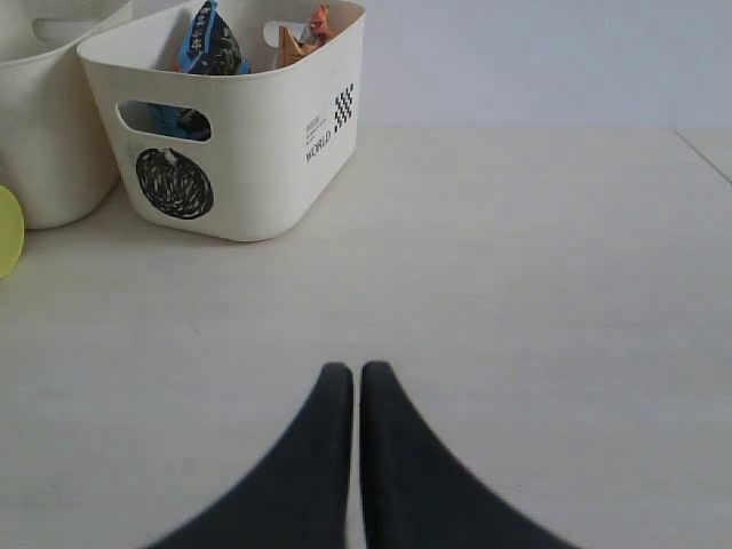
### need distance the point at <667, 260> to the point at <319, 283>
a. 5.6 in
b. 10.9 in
b

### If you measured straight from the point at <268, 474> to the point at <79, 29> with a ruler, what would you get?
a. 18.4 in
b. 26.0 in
b

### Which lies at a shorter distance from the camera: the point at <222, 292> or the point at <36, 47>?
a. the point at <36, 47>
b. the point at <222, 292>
b

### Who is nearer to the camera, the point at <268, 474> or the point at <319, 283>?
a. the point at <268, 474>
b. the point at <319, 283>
a

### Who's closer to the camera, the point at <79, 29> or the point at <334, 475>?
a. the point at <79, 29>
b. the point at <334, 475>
b

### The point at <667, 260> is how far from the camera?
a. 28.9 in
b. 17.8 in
b

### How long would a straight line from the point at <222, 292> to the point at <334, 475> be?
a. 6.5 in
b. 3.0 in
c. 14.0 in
c

